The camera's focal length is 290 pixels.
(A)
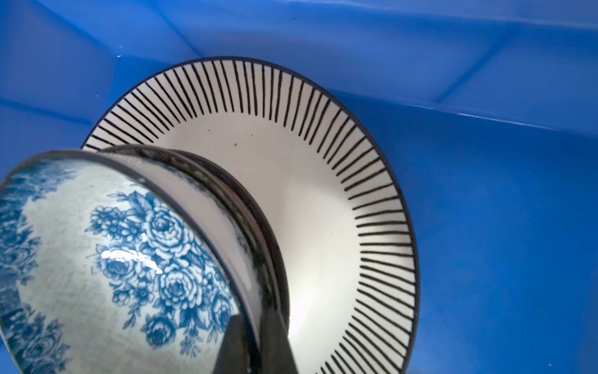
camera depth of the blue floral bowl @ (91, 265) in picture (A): 132mm
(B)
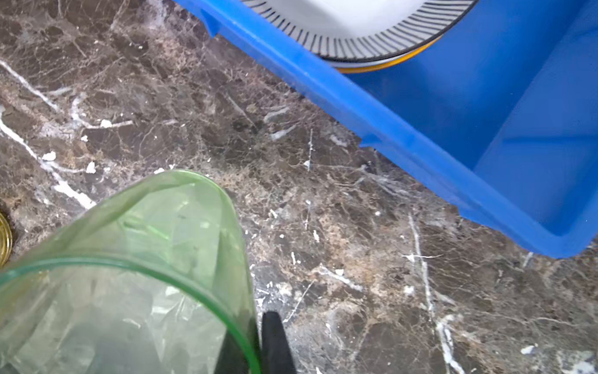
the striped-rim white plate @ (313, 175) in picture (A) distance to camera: 164mm
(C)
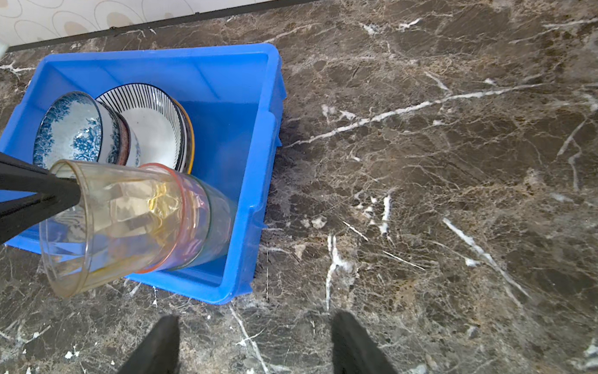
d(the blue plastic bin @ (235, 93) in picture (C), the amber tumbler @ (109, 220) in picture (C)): 251mm
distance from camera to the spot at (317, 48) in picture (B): 193mm
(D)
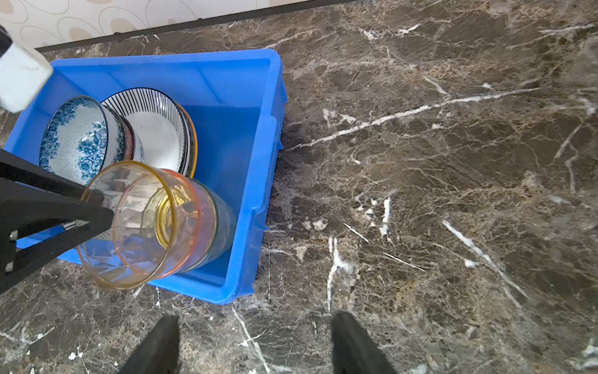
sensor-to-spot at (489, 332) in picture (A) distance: 188mm
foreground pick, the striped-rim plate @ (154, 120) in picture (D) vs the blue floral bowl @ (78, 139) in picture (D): The blue floral bowl
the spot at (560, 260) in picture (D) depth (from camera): 305mm
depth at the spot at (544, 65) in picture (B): 269mm
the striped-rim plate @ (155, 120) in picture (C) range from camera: 370mm
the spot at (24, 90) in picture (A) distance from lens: 157mm
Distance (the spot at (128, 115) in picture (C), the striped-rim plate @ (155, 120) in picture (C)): 51mm
